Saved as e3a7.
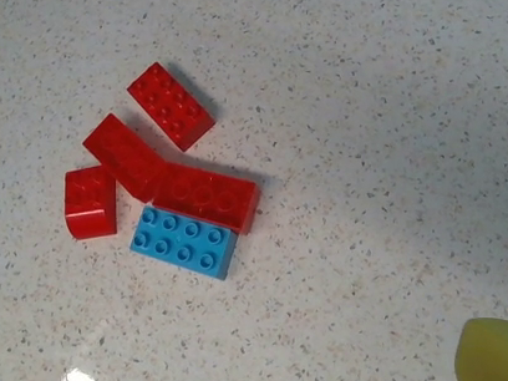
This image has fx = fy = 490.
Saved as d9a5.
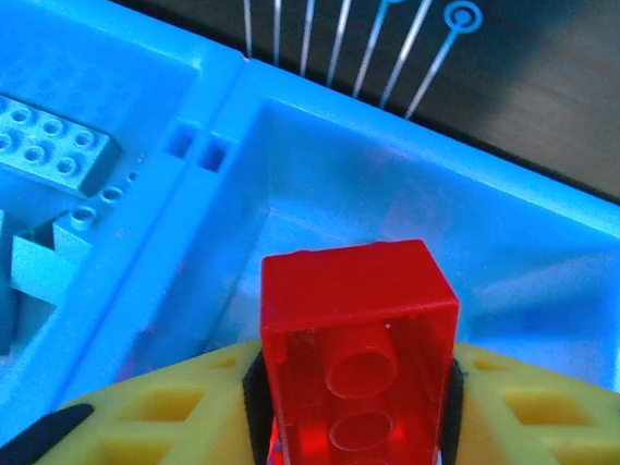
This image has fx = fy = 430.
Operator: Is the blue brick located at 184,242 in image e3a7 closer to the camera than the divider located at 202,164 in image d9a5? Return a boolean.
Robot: False
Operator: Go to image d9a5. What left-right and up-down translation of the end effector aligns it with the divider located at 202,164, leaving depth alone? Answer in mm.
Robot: Left by 46mm, up by 27mm.
